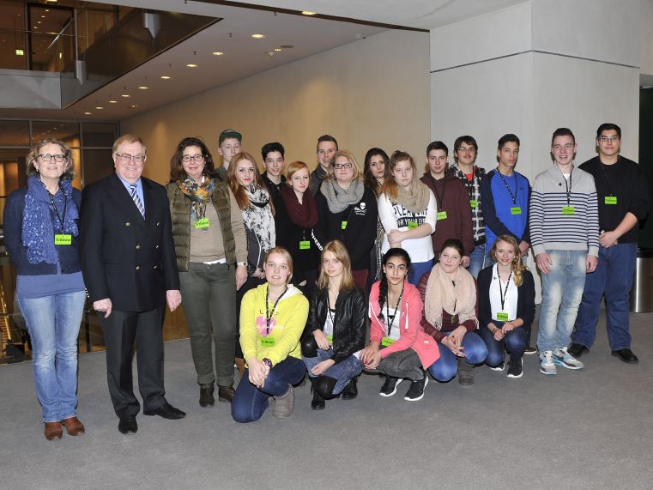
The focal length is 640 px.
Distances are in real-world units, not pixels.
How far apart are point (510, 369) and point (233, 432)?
6.89ft

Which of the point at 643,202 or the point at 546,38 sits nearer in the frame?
the point at 643,202

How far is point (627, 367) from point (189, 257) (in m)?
3.28

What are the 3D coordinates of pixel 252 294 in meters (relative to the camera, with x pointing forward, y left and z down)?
(3.91, 0.45, 0.31)

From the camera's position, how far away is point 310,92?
31.7ft

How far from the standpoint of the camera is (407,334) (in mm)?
4090

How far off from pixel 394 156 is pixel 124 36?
24.6 feet

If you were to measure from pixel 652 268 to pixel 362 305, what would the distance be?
13.8ft

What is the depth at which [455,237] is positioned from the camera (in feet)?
16.5

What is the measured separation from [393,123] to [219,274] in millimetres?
4752

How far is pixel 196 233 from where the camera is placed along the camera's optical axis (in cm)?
390

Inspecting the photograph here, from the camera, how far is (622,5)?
668 centimetres

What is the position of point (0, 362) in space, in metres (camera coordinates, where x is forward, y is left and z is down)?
(5.63, 2.89, 1.04)

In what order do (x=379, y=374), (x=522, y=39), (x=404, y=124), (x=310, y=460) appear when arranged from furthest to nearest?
(x=404, y=124), (x=522, y=39), (x=379, y=374), (x=310, y=460)

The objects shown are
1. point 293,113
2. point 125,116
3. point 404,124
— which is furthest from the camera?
point 125,116

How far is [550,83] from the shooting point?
609 cm

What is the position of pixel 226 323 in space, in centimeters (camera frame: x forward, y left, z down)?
(401, 63, 50)

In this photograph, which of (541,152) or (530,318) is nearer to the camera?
(530,318)

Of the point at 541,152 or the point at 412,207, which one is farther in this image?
the point at 541,152

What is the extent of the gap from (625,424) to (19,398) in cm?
379

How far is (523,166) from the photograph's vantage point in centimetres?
611

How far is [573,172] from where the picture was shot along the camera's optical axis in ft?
15.7

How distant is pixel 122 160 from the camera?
3500 millimetres
